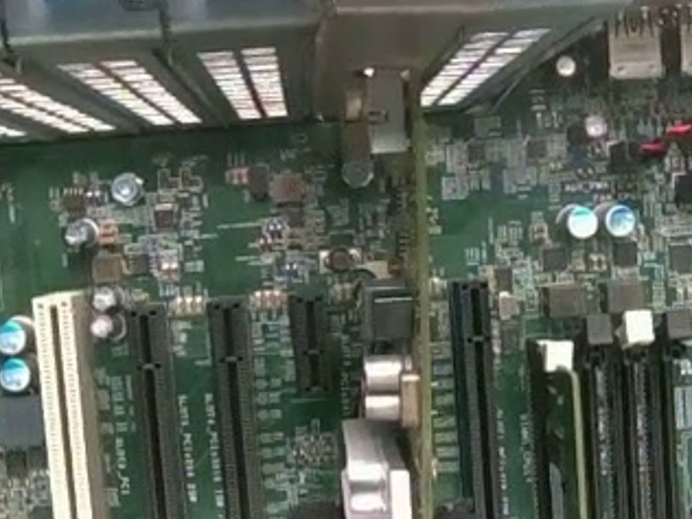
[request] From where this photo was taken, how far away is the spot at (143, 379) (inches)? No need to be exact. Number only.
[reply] 9
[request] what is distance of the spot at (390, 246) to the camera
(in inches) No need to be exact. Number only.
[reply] 9
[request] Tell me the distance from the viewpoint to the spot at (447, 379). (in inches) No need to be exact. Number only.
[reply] 9
